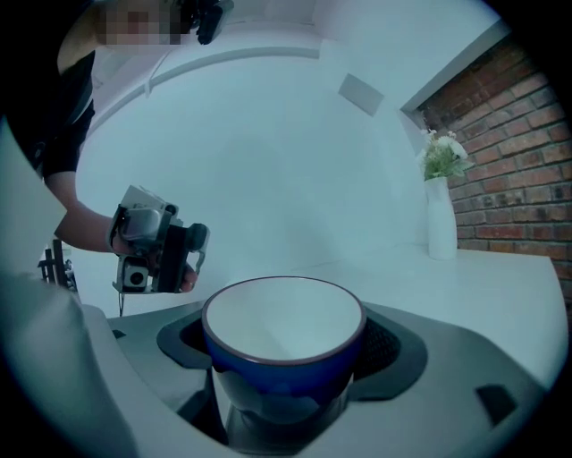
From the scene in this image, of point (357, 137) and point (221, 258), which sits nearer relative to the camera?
point (221, 258)

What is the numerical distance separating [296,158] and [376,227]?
414 millimetres

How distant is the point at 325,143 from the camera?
478mm

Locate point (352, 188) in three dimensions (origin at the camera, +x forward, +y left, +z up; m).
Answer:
(0.483, -0.256, 0.162)

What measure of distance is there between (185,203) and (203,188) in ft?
0.29

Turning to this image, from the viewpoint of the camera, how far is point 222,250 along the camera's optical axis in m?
0.44

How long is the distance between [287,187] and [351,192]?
0.814 ft

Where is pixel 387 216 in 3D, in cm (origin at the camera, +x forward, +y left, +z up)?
(49.4, -42.5, 5.6)

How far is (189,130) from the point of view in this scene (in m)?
0.43

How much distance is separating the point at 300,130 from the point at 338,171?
22.5 centimetres

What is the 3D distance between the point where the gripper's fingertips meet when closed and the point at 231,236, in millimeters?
380

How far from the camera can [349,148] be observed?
0.49 meters

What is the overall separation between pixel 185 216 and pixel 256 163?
12.65 inches

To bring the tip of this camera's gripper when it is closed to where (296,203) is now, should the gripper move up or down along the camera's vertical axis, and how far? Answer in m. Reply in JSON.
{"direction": "up", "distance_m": 0.145}

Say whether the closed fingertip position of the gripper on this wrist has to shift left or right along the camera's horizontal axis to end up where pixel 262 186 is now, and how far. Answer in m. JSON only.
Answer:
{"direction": "left", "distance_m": 0.076}

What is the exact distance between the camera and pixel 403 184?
44.8cm

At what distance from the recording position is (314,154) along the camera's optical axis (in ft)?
1.55

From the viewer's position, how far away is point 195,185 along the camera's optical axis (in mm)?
433

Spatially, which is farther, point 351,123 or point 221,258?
point 351,123

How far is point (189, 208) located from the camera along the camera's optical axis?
1.409ft

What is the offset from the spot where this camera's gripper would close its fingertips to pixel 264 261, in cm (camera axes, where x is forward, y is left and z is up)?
(34.2, 6.5, -5.4)

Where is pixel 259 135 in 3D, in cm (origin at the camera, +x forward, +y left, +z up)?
(45.6, 10.3, 36.4)

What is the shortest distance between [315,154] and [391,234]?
0.46 m

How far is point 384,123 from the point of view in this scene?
0.45 m
